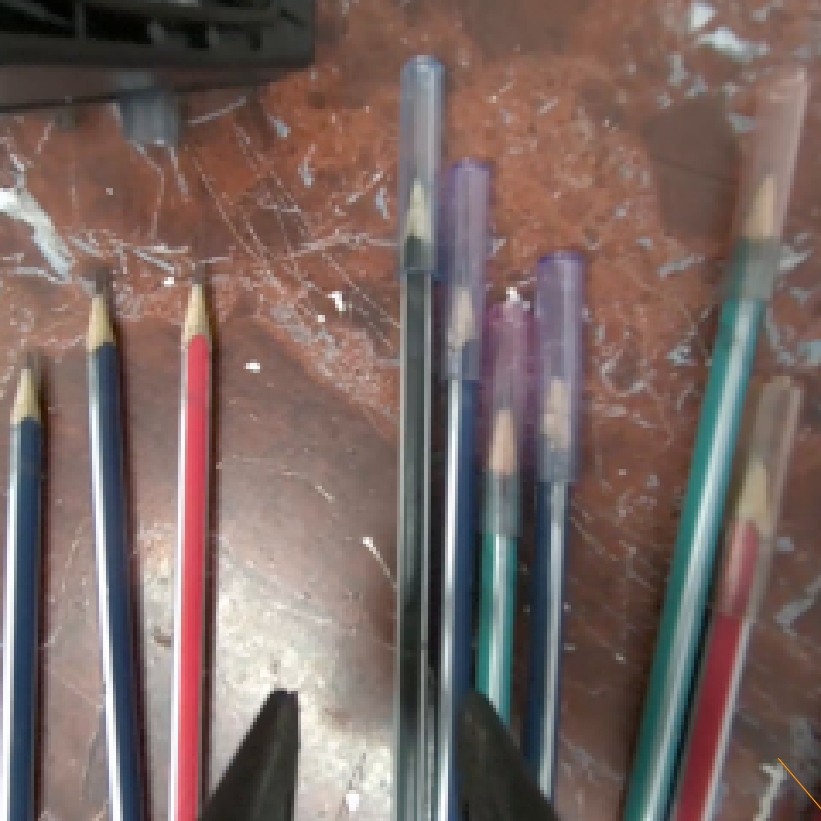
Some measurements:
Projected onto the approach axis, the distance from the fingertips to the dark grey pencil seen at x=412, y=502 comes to 3.7 cm.
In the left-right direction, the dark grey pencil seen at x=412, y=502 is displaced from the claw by 0.8 cm to the right.
